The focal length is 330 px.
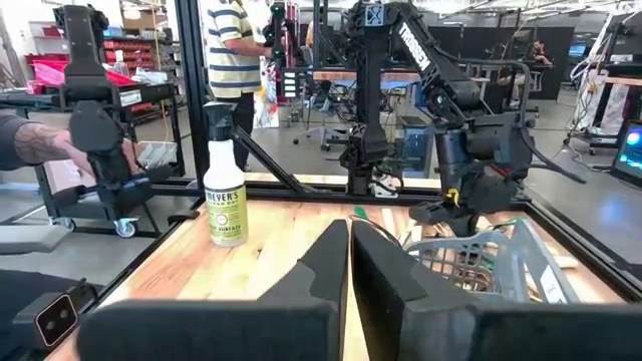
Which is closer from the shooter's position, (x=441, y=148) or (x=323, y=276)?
(x=323, y=276)

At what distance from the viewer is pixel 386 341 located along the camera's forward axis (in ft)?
0.225

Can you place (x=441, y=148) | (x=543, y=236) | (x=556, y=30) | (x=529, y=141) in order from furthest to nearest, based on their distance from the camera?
(x=556, y=30), (x=543, y=236), (x=441, y=148), (x=529, y=141)

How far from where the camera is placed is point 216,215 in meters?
0.547

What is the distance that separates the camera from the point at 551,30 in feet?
14.753

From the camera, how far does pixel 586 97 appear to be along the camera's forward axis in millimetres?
3645

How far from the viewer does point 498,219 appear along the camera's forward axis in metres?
0.679

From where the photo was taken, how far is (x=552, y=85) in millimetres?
4730

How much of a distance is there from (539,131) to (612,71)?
3.310 feet

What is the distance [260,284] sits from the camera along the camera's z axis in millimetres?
478

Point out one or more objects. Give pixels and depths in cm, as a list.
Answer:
- spray bottle [225, 197]: 53.4 cm

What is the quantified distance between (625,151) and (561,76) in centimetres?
219.3

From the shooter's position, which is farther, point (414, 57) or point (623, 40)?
point (623, 40)

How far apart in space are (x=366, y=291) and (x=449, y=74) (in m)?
0.493

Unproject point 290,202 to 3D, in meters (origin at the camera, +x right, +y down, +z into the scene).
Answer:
(-0.067, 0.056, 0.749)

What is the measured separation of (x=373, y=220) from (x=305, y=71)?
1816mm

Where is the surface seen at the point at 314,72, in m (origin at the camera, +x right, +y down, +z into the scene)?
(-0.038, -0.739, 2.293)

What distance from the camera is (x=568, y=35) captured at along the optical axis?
447.9 centimetres
